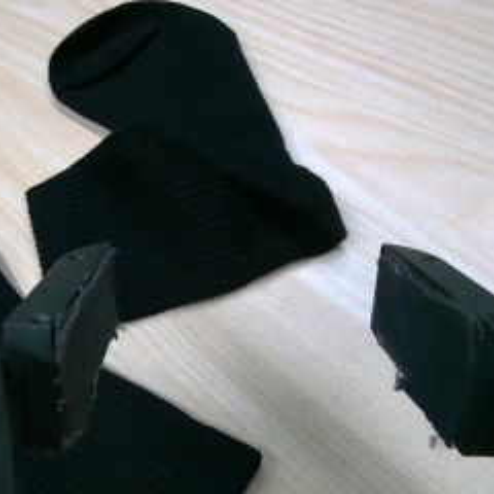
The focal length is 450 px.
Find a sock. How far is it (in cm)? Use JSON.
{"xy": [149, 71], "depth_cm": 22.5}
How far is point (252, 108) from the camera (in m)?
0.20
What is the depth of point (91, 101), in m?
0.22
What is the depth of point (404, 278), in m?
0.09
